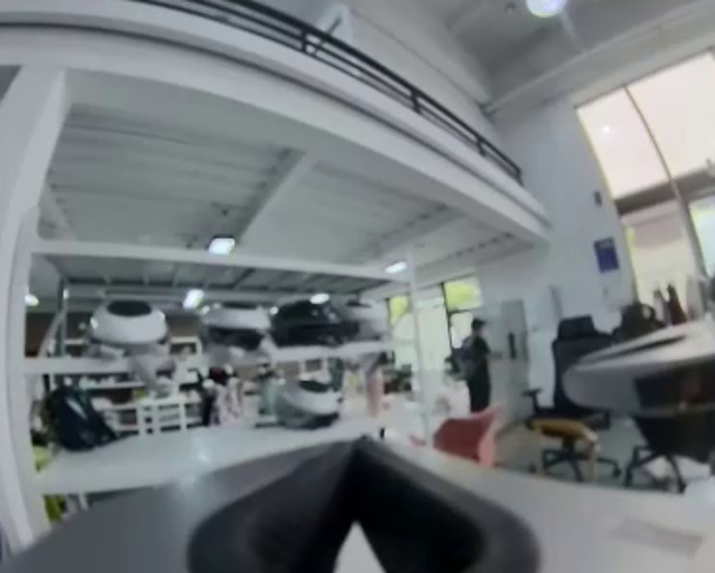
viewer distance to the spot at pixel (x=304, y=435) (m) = 1.20
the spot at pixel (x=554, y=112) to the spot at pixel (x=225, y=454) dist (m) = 5.50
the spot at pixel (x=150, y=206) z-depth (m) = 2.17
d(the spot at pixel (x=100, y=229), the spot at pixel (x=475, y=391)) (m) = 4.56
